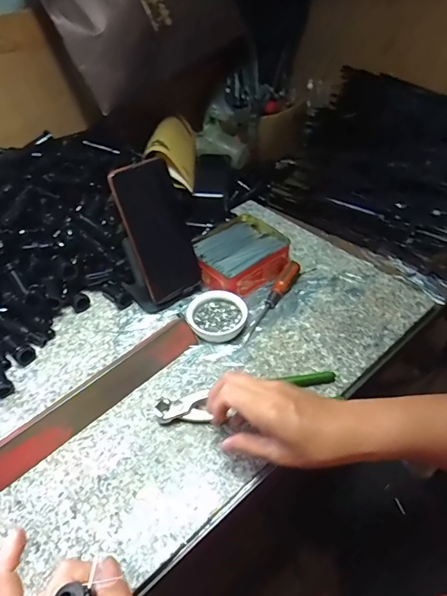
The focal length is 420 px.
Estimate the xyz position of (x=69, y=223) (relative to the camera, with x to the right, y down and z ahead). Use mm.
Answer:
(-223, -107, 604)

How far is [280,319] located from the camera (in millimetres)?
547

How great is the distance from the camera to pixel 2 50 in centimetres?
60.4

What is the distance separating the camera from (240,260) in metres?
0.57

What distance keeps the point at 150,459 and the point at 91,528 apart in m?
0.08

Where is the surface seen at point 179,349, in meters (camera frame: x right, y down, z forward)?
(-0.054, 0.064, 0.512)

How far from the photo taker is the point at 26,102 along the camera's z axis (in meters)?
0.66

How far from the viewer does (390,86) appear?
803 mm

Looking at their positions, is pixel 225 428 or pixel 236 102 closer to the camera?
pixel 225 428

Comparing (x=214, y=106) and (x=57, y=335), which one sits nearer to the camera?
(x=57, y=335)

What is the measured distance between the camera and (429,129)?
0.71 m

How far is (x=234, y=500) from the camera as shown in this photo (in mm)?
386

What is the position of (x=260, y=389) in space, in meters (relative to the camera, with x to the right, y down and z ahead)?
(0.032, 0.080, 0.358)

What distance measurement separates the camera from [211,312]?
54.5 cm

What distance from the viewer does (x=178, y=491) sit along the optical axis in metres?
0.39

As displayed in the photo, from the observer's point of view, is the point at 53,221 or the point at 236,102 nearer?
the point at 53,221

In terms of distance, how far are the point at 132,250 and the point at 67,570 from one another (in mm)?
352

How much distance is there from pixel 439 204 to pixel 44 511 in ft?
2.19

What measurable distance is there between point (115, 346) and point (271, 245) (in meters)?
0.26

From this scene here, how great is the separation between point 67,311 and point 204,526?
335mm

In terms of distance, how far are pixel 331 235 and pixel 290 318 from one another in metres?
0.24

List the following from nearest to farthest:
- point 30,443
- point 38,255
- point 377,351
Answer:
point 30,443 < point 377,351 < point 38,255

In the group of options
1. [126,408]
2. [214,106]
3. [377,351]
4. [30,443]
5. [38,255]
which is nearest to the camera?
[30,443]
